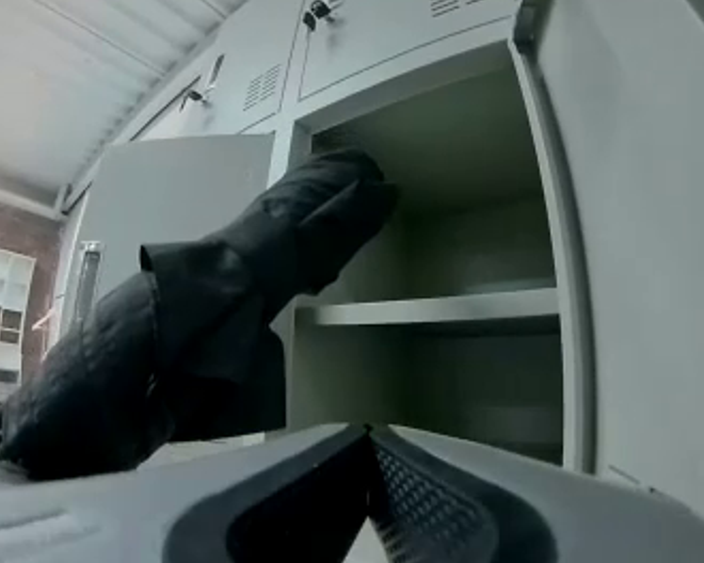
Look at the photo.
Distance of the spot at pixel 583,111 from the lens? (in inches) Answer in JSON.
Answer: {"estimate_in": 5.9}
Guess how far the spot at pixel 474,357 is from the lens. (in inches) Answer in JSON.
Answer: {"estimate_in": 22.7}
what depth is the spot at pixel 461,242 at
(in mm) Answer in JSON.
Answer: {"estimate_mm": 622}
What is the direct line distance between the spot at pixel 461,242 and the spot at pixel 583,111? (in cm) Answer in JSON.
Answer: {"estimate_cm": 48.0}
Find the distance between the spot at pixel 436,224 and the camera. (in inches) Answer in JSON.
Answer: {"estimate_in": 25.9}
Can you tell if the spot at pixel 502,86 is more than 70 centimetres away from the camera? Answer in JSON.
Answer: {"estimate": false}
